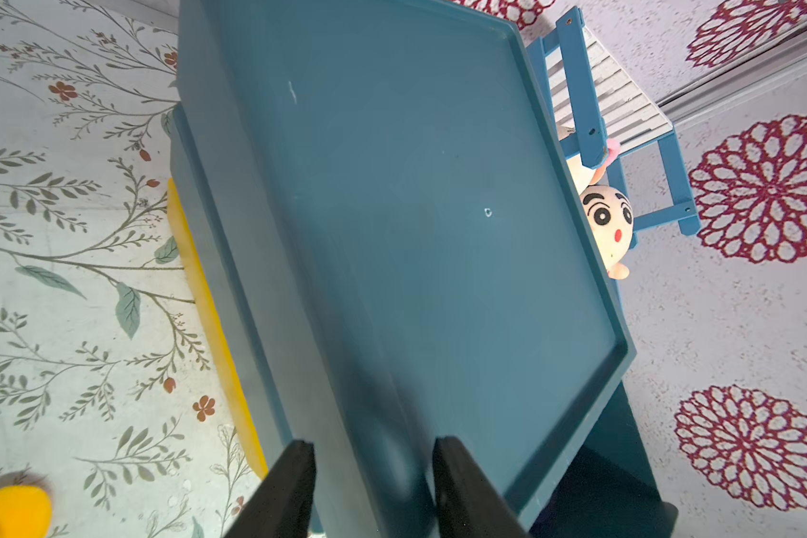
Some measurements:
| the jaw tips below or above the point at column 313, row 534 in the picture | above |
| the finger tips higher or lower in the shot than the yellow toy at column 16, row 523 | higher |
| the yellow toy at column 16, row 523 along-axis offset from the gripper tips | 4.1 cm |
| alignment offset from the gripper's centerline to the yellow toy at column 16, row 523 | left by 21.0 cm and down by 11.7 cm |
